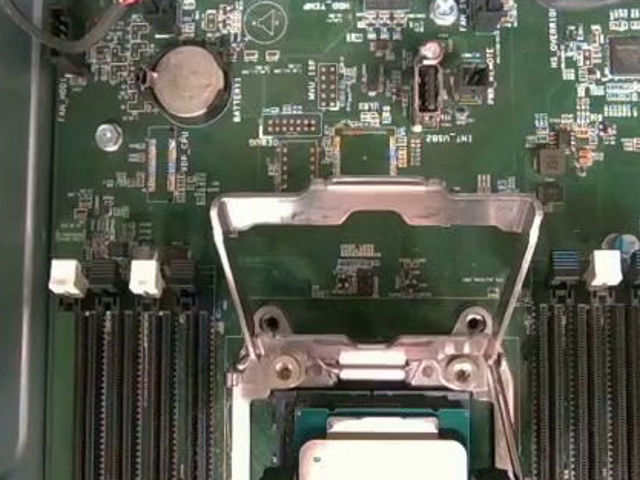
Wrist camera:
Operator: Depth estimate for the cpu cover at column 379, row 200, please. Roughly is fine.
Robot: 16 centimetres
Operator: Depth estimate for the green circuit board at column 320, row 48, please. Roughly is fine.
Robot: 17 centimetres
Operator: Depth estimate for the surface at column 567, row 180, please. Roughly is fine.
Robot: 17 centimetres
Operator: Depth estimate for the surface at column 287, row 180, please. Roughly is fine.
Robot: 17 centimetres
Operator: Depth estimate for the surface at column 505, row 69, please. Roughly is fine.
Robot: 17 centimetres
